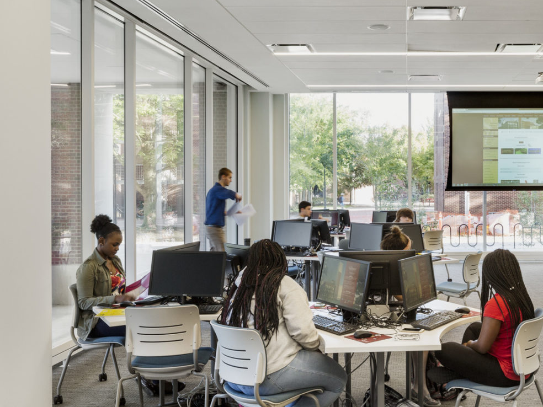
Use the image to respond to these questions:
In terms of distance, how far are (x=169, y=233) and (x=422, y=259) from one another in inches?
180

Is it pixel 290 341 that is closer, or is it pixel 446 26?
pixel 290 341

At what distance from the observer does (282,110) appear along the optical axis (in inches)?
502

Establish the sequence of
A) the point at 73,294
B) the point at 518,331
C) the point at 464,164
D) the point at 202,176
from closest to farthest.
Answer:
the point at 518,331
the point at 73,294
the point at 202,176
the point at 464,164

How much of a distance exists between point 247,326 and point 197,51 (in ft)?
19.2

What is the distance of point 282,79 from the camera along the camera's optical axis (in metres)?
10.8

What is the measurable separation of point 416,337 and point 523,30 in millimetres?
4561

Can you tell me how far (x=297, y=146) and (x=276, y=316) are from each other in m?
9.62

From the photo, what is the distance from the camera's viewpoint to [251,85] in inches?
454

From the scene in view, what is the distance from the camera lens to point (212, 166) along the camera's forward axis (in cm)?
1023

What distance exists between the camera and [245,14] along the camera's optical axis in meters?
6.43

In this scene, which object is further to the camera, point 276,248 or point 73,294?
point 73,294

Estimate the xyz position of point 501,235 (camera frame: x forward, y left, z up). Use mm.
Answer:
(12457, -4736, -661)

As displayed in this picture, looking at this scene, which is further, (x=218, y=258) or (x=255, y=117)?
(x=255, y=117)

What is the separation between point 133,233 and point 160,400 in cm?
275

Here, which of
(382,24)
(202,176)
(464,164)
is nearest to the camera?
(382,24)

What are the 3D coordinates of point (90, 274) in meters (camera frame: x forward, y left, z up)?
(4.65, 1.26, -0.50)

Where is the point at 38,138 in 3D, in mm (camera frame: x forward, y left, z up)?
(4004, 1398, 402)

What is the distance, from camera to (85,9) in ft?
20.1

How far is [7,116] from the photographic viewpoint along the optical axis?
12.5 feet

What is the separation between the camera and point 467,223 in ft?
41.1

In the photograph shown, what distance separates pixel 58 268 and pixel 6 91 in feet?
8.29

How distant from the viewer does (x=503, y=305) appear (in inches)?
138
